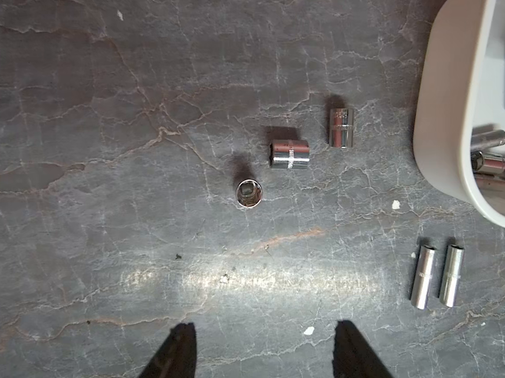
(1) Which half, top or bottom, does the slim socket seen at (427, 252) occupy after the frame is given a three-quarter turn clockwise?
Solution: Top
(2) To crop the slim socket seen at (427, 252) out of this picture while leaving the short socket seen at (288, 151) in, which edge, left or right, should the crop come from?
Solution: Right
